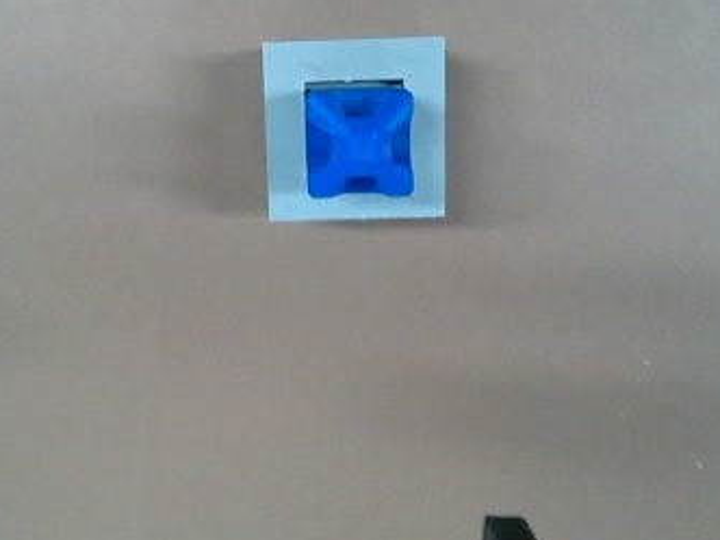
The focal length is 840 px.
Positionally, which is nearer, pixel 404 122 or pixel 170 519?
pixel 404 122

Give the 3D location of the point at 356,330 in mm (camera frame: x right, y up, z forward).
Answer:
(-3, -37, 526)

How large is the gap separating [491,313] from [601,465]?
12.6cm

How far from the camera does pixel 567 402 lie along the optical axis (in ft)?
1.783

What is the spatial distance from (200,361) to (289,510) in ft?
0.382

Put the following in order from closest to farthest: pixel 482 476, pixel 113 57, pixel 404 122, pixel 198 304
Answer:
pixel 404 122 < pixel 113 57 < pixel 198 304 < pixel 482 476

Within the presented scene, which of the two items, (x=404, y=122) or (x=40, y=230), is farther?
(x=40, y=230)

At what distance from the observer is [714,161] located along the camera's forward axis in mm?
513

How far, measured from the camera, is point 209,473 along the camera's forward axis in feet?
1.781

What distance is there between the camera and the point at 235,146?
0.496 m

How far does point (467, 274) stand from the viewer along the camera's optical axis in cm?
52.1

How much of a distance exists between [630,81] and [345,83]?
0.614ft

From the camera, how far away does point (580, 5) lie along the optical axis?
48.7 cm

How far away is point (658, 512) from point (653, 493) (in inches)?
0.56

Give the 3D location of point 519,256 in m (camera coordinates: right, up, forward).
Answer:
(0.097, 0.009, 0.520)

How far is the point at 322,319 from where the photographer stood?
0.523 m

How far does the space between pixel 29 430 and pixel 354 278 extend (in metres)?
0.232

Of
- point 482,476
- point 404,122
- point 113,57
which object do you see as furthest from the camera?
point 482,476

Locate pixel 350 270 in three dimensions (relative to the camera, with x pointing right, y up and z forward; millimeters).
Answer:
(-7, 0, 517)

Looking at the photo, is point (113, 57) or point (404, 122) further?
point (113, 57)

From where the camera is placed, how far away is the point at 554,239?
20.43 inches

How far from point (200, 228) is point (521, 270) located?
0.651 feet

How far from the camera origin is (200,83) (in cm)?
48.6
